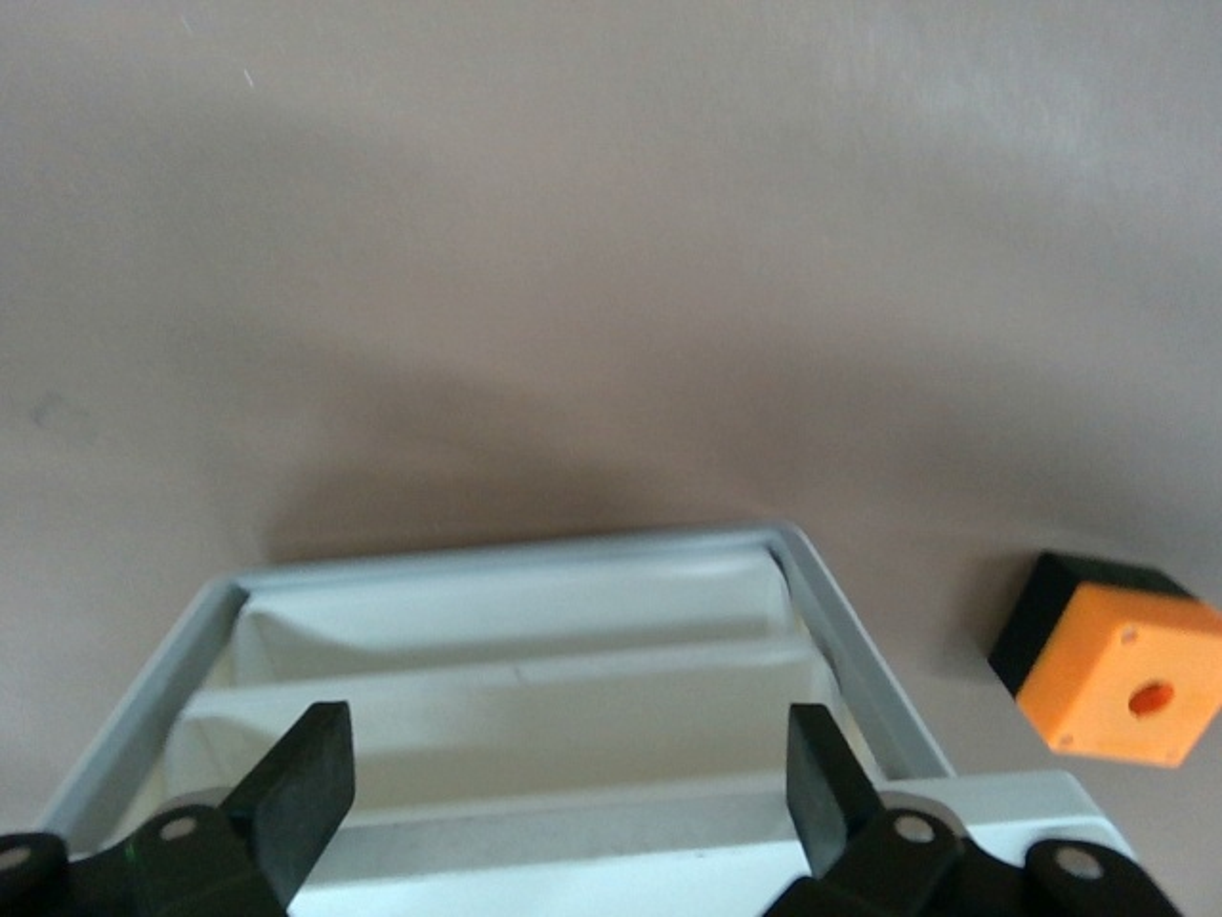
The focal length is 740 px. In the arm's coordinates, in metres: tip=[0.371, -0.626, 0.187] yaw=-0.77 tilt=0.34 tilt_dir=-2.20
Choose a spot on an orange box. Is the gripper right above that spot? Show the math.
Orange box: at (1104, 654)
Where the gripper would land: (572, 429)
Error right in the picture ≈ 0.238 m
Error up in the picture ≈ -0.095 m
Picture right, in the arm's axes = (cos(yaw), sin(yaw)) = (cos(-0.77), sin(-0.77)) = (0.718, -0.696)
Picture up, in the arm's axes = (-sin(yaw), cos(yaw)) = (0.696, 0.718)
Move = error right × picture right + error up × picture up = 0.238 × (0.718, -0.696) + (-0.095) × (0.696, 0.718) = (0.105, -0.234) m
Goal = tip + move = (0.371, -0.626) + (0.105, -0.234) = (0.476, -0.860) m
Distance to move = √(0.105² + (-0.234)²) = 0.256 m
Lined up (within 0.02 m)? 0.256 ≥ 0.02, so no
